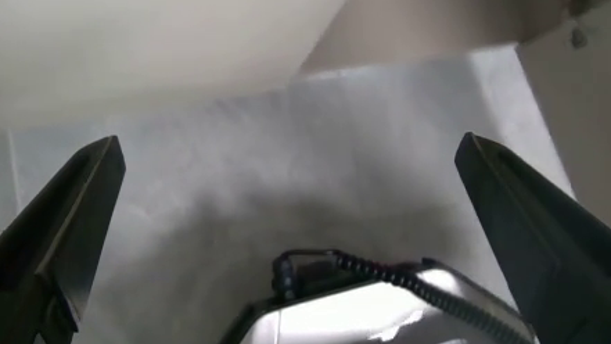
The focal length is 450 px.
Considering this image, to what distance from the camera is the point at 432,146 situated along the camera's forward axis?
2.778ft

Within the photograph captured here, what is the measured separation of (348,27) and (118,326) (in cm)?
60.8

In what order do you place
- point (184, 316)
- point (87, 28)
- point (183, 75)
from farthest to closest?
point (184, 316), point (183, 75), point (87, 28)

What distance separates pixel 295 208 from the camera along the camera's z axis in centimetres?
77.5

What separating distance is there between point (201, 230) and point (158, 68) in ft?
1.108

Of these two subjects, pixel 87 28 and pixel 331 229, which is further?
pixel 331 229

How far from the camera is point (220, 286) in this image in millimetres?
740

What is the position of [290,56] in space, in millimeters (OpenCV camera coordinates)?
(-19, -134, 523)

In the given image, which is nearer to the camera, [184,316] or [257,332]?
[257,332]

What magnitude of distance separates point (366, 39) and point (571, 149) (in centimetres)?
35.8

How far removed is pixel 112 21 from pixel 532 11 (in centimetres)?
65.8

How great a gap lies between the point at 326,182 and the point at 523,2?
42.4cm

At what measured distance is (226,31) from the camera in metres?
0.401

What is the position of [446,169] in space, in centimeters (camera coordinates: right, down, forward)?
(25.4, -0.4, 85.0)

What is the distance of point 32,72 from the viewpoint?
39.8 cm

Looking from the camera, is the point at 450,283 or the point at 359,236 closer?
the point at 450,283

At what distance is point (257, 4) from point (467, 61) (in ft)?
2.050

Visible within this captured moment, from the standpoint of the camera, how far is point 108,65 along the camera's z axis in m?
0.425

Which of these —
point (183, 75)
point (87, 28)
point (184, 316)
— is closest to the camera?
point (87, 28)

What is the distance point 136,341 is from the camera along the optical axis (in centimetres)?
70.6

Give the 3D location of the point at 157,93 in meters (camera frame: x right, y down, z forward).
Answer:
(-0.189, -0.100, 0.560)

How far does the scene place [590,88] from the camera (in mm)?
675

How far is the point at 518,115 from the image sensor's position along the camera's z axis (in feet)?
2.926
